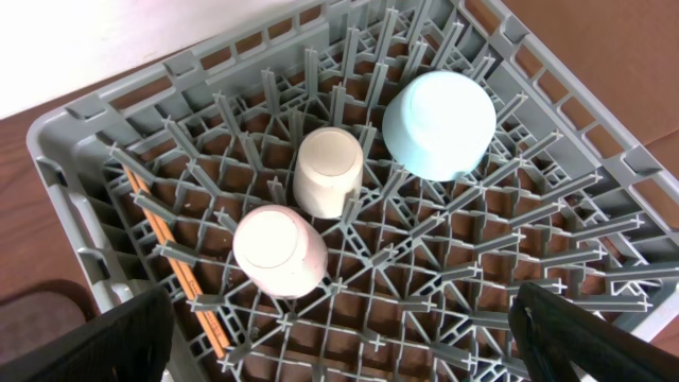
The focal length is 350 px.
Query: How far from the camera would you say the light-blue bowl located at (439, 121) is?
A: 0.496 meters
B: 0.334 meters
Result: B
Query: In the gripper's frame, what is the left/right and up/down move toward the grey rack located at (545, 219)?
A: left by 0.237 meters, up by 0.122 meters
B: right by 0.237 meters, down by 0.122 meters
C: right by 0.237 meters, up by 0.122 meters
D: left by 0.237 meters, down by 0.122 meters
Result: B
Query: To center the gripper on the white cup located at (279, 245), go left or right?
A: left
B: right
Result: A
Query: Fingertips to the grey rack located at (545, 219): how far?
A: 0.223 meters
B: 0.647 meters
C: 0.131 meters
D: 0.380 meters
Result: D
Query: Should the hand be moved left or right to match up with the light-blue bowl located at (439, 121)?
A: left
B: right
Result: B
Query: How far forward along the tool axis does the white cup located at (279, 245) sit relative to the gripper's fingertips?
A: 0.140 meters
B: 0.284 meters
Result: A
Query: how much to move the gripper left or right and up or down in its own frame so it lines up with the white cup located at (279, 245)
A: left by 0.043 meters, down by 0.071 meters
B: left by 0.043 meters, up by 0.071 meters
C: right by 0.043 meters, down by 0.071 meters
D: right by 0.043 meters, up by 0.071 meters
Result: A
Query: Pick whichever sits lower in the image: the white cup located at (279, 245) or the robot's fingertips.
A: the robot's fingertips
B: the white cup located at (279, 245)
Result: A
